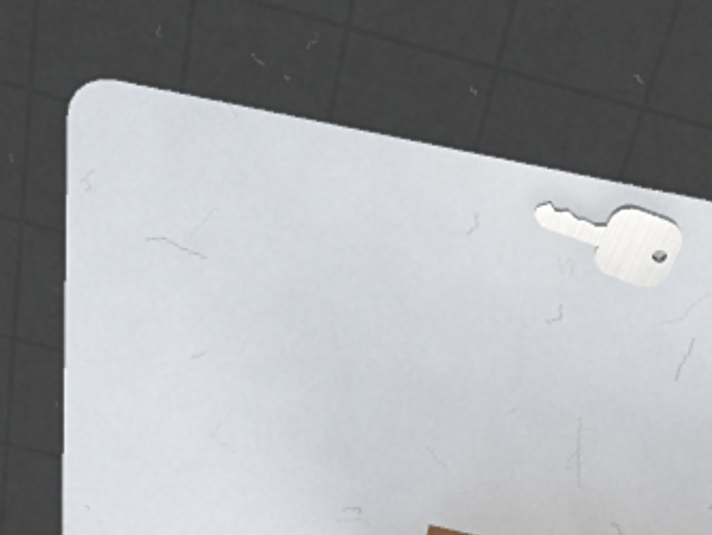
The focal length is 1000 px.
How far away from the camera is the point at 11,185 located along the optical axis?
303 millimetres

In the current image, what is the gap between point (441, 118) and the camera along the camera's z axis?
0.27 m

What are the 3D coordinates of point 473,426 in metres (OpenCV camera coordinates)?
(0.037, 0.049, 0.309)

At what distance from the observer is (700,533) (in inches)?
12.23

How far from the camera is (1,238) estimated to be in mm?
312

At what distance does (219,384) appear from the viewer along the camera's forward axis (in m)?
0.32

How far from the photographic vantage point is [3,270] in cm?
31.6

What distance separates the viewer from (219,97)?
0.28 m

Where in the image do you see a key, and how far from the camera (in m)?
(621, 240), 0.269 m

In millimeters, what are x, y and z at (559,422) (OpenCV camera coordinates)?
(62, 47, 303)

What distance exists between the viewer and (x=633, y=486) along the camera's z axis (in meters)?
0.31
